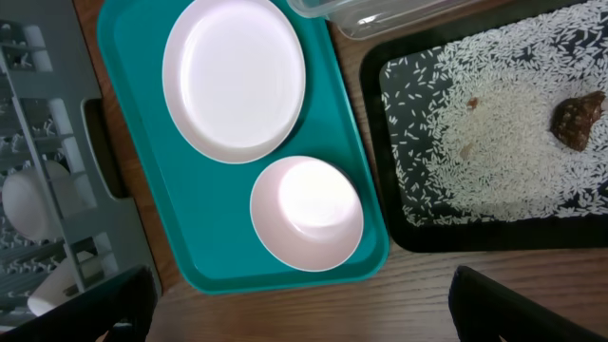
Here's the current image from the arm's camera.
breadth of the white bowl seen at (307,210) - 12 centimeters
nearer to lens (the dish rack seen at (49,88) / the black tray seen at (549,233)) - The black tray
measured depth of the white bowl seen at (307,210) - 35 centimeters
